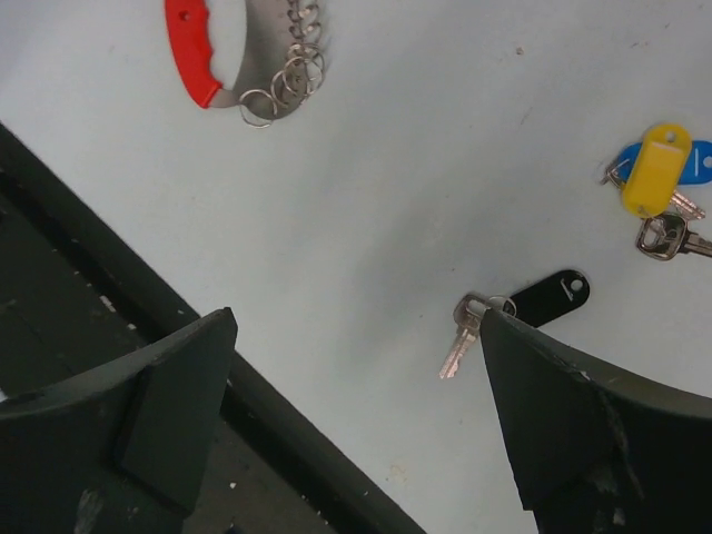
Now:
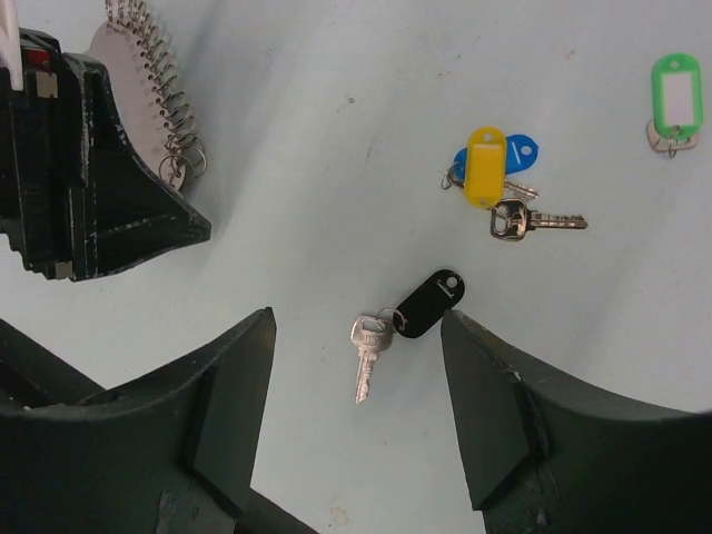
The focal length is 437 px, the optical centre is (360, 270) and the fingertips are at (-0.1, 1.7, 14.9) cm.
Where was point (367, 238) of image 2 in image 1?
[496, 216]
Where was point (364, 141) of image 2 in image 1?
[521, 104]
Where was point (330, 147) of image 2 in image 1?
[480, 101]
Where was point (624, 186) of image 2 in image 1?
out of view
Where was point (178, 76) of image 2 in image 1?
out of view
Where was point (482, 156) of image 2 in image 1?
[656, 157]
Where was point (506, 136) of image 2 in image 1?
[692, 140]
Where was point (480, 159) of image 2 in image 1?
[652, 161]
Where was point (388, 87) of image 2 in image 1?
[568, 45]
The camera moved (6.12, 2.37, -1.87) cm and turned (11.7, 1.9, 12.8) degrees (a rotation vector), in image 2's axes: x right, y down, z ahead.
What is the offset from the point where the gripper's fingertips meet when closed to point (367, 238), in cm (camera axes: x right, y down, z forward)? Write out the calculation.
In image 1: (496, 216)
Lens distortion: small
With the camera's turn undone = (496, 216) rotated by (-11.7, -1.9, -12.8) degrees = (474, 278)
Shift in x = 474 − 367 = 107 px
Pixels from centre = 474 − 360 = 114 px
Depth = (focal length × move right − pixels from centre × move ahead) / shift = (437 × 6.12 − 114 × (-1.87)) / 107 = (2674.44 − (-213.18)) / 107 = 2887.62 / 107 = 27.0 cm
Right of the camera = (x − centre x) × depth / focal length = (367 − 360) × 27.0 / 437 = 0.4 cm
Down from the camera = (y − centre y) × depth / focal length = (238 − 270) × 27.0 / 437 = -2.0 cm
Offset = (right, down, depth) − fingertips = (0.4, -2.0, 27.0) − (-0.1, 1.7, 14.9) = (0.5, -3.7, 12.1) cm
Is that point where the fingertips would close? no
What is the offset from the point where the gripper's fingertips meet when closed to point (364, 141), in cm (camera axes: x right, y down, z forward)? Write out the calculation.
In image 1: (521, 104)
Lens distortion: small
With the camera's turn undone = (521, 104) rotated by (-11.7, -1.9, -12.8) degrees = (468, 173)
Shift in x = 468 − 364 = 104 px
Pixels from centre = 468 − 360 = 108 px
Depth = (focal length × move right − pixels from centre × move ahead) / shift = (437 × 6.12 − 108 × (-1.87)) / 104 = (2674.44 − (-201.96)) / 104 = 2876.4 / 104 = 27.7 cm
Right of the camera = (x − centre x) × depth / focal length = (364 − 360) × 27.7 / 437 = 0.3 cm
Down from the camera = (y − centre y) × depth / focal length = (141 − 270) × 27.7 / 437 = -8.2 cm
Offset = (right, down, depth) − fingertips = (0.3, -8.2, 27.7) − (-0.1, 1.7, 14.9) = (0.4, -9.9, 12.8) cm
Is that point where the fingertips would close? no
